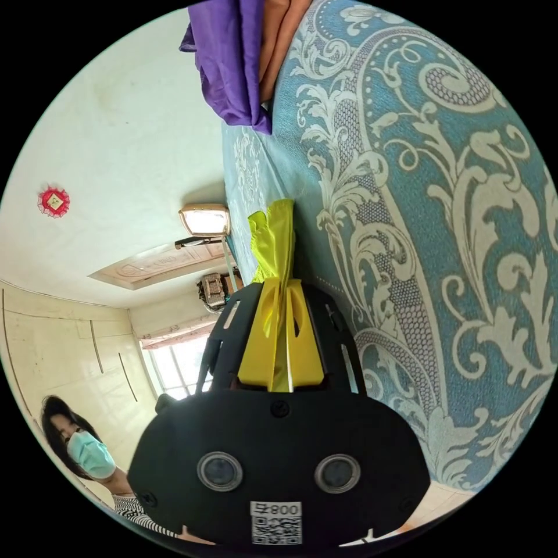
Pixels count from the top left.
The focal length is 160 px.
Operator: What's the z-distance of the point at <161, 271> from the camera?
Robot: It's about 2.391 m away.
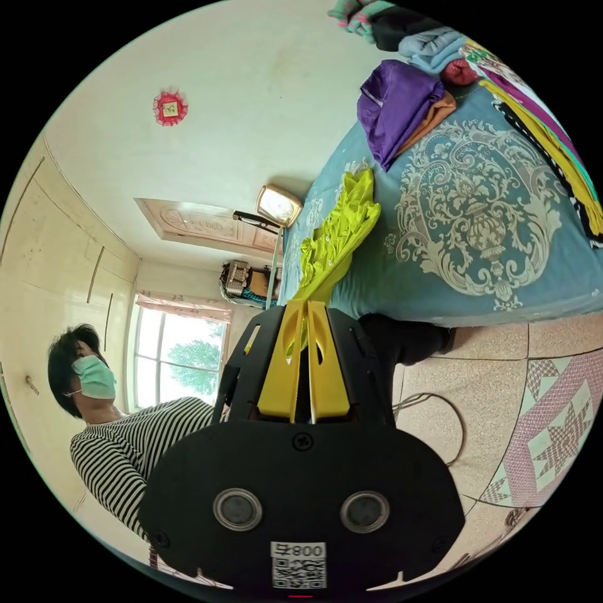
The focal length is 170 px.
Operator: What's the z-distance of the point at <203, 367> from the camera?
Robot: It's about 3.741 m away.
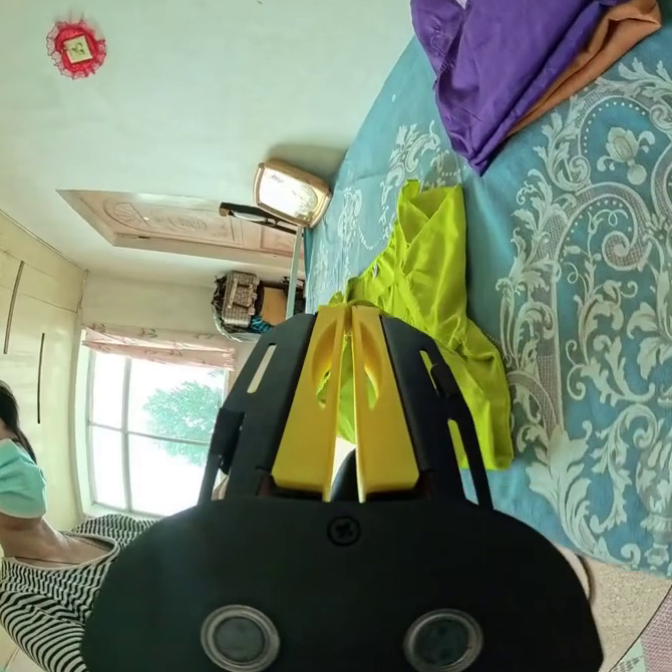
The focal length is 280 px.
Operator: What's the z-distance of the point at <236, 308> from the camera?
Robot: It's about 3.115 m away.
